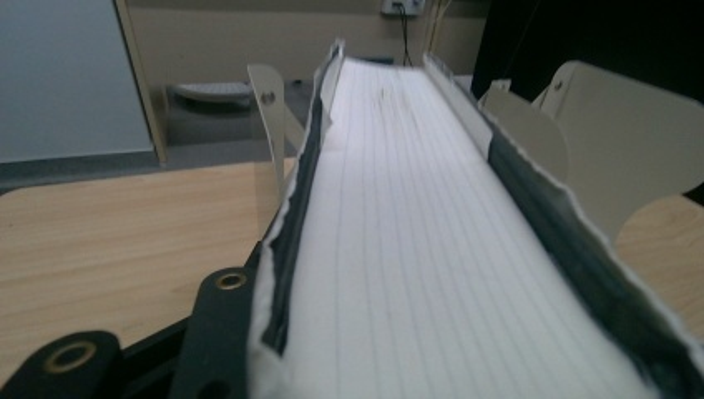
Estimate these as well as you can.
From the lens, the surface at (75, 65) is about 1210 mm away.
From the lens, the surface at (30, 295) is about 276 mm away.
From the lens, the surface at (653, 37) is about 1013 mm away.
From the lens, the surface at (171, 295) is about 290 mm away.
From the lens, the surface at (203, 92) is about 1863 mm away.
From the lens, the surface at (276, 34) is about 1388 mm away.
